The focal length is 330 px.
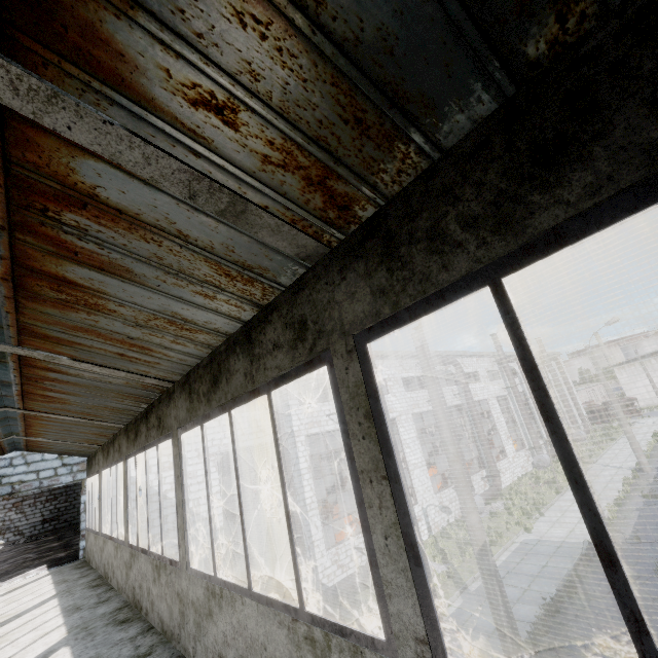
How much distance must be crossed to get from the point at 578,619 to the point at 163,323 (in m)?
14.2

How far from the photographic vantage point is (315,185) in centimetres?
165

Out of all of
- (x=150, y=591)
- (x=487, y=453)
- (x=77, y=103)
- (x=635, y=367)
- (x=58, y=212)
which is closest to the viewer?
(x=77, y=103)

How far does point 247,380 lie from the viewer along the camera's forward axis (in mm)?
2748

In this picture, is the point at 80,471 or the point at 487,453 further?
the point at 487,453

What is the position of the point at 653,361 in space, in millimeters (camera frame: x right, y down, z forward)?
(53703, 5362, 54469)

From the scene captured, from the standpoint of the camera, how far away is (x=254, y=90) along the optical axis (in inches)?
50.7

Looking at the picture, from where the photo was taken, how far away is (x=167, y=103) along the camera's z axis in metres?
1.33

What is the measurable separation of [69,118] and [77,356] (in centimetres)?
300

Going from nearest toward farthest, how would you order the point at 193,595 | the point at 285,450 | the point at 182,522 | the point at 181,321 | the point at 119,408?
the point at 181,321 < the point at 193,595 < the point at 182,522 < the point at 119,408 < the point at 285,450

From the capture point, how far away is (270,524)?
27.2 meters

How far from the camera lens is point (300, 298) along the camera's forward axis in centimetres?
223

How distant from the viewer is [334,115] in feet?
4.46

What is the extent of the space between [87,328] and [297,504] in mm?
12769

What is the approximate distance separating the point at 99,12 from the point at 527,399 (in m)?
42.2

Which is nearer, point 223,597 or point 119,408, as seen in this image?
point 223,597

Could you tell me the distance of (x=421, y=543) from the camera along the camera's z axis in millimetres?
1494

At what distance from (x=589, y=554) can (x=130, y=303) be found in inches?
731

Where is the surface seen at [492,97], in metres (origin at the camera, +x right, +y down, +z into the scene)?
(0.64, -0.90, 1.28)

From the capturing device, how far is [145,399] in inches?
194

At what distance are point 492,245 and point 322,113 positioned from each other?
87 centimetres

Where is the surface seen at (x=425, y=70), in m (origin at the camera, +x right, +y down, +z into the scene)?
(0.35, -0.95, 1.21)

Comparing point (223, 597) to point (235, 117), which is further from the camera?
point (223, 597)
